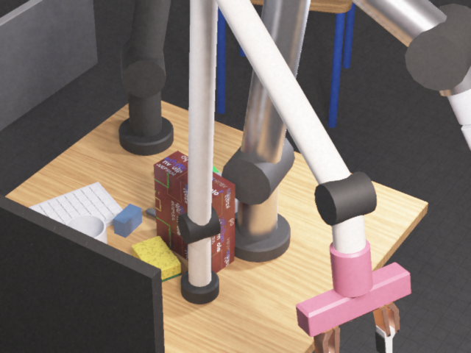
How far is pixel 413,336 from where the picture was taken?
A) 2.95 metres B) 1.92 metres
A) 2.95 metres
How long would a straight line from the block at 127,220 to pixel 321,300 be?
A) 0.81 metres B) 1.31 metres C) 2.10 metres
A) 0.81 metres
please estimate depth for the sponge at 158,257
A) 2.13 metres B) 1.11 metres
A) 2.13 metres
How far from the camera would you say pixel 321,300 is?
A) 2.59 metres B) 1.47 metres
B) 1.47 metres
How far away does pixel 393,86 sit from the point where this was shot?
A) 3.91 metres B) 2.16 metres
A) 3.91 metres
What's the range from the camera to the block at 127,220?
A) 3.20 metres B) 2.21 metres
B) 2.21 metres
